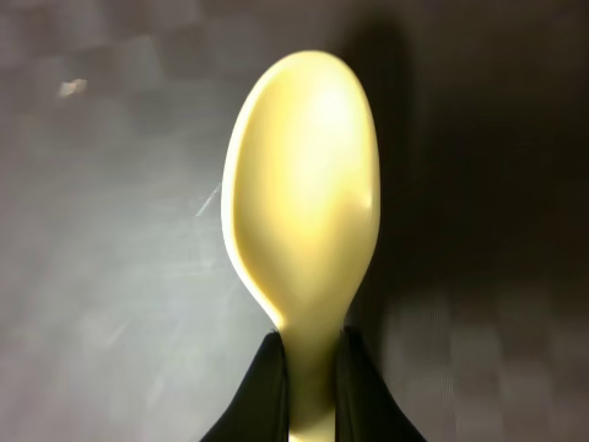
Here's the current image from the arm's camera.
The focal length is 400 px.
Question: Is the spot at (540, 387) or the spot at (37, 295) the nearer one?
Answer: The spot at (540, 387)

Question: Nearer to camera: the spot at (20, 130), or the spot at (274, 217)?
Answer: The spot at (274, 217)

Question: Give me the range from the camera to the spot at (214, 75). (Unit: inches)
Answer: 4.2 inches

Question: Please report the distance between the lens and the spot at (156, 53). (Unit: inches)
Answer: 4.2 inches

Question: From where this photo was taken, how far away is the spot at (6, 95)? (Unit: inches)
Answer: 4.7 inches

